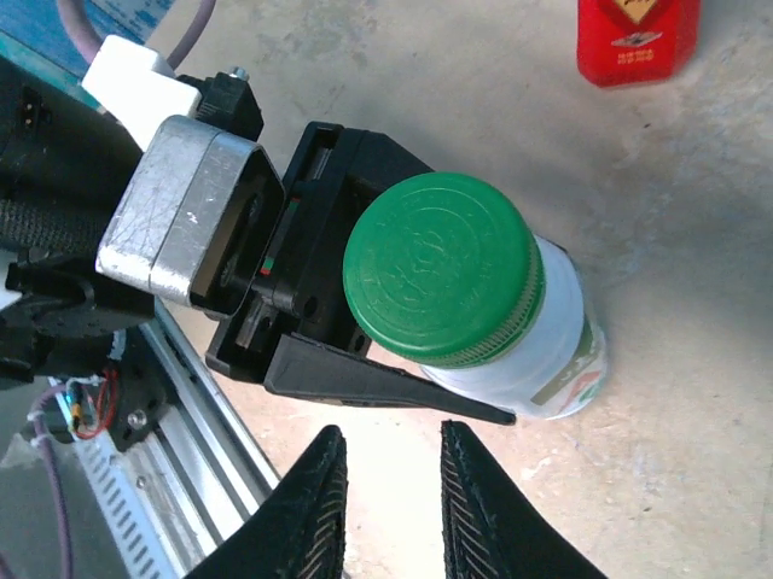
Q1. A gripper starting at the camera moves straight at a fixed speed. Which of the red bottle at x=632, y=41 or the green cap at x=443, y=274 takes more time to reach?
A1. the red bottle

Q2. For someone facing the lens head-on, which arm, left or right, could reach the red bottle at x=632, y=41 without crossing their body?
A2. left

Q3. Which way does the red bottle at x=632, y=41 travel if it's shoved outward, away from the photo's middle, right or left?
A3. right

